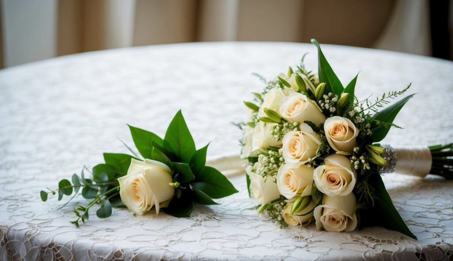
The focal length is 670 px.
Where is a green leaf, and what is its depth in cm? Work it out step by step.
Location: (383, 209)
Edge pixels: (368, 180), (414, 239)
Apparent span = √((414 − 368)² + (239 − 180)²) = 75 px
Physical span ≈ 7.5 cm
Depth = focal length × physical span ÷ apparent span = 670 × 7.5 ÷ 75 = 67.0 cm
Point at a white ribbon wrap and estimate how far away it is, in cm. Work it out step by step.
Location: (413, 161)
Edge pixels: (396, 159), (432, 162)
Apparent span = √((432 − 396)² + (162 − 159)²) = 36 px
Physical span ≈ 4.3 cm
Depth = focal length × physical span ÷ apparent span = 670 × 4.3 ÷ 36 = 80.0 cm
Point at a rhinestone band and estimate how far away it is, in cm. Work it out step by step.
Location: (389, 160)
Edge pixels: (387, 172), (391, 146)
Apparent span = √((391 − 387)² + (172 − 146)²) = 26 px
Physical span ≈ 3.2 cm
Depth = focal length × physical span ÷ apparent span = 670 × 3.2 ÷ 26 = 82.5 cm
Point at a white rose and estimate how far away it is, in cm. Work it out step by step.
Location: (146, 186)
Edge pixels: (126, 205), (166, 165)
Apparent span = √((166 − 126)² + (205 − 165)²) = 57 px
Physical span ≈ 5.9 cm
Depth = focal length × physical span ÷ apparent span = 670 × 5.9 ÷ 57 = 69.4 cm
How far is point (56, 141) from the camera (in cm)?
96.5
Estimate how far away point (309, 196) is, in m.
0.68
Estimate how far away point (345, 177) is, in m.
0.65
